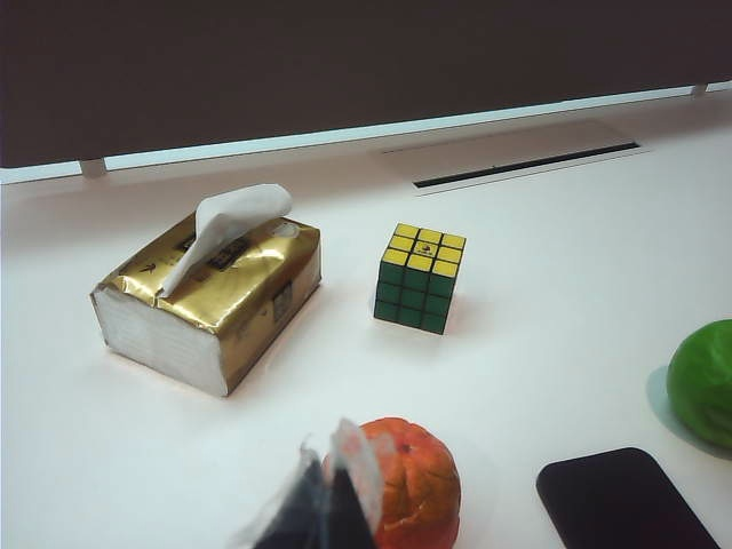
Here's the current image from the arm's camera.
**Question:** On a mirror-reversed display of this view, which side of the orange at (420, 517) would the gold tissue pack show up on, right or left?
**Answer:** Right.

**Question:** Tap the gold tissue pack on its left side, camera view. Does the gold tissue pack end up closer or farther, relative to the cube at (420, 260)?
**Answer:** Closer.

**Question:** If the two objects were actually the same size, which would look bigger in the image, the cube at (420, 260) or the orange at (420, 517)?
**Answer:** The orange.

